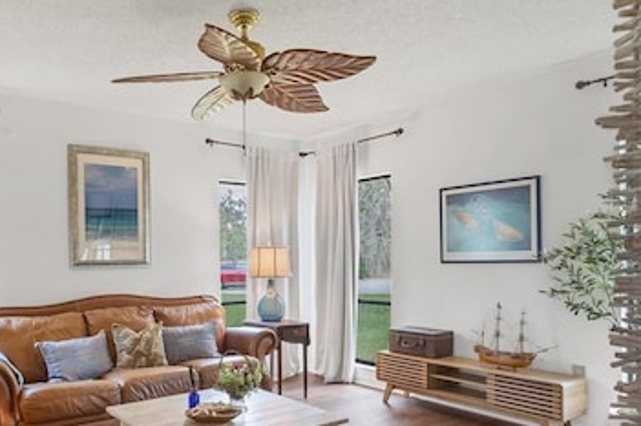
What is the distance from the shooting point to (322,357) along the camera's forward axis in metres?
5.70

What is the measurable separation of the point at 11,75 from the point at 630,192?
3.98m

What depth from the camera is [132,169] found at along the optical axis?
187 inches

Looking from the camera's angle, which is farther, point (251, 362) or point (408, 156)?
point (408, 156)

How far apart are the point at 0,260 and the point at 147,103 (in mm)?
1838

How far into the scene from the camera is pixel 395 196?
5.32 meters

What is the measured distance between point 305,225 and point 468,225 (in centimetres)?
202

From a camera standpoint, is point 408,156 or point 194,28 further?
point 408,156

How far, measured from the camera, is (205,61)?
12.0ft

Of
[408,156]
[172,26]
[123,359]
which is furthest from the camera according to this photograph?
[408,156]

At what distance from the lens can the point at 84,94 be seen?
4.22 metres

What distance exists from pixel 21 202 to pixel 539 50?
404 cm

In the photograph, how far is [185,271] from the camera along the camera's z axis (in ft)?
16.7

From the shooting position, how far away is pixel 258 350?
450 cm

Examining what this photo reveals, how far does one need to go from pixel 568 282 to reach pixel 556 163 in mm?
888

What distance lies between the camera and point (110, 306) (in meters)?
4.38

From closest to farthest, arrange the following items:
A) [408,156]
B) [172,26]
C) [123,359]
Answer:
[172,26] < [123,359] < [408,156]

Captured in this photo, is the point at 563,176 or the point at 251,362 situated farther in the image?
the point at 563,176

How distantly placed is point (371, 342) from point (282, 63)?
4176mm

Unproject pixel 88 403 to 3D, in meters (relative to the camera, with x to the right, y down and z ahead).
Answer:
(-1.55, 1.27, 3.20)

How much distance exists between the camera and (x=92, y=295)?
4.39m

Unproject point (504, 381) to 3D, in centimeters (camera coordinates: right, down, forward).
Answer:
(132, 126, 409)

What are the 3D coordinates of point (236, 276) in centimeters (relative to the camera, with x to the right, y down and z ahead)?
(-95, 71, 567)
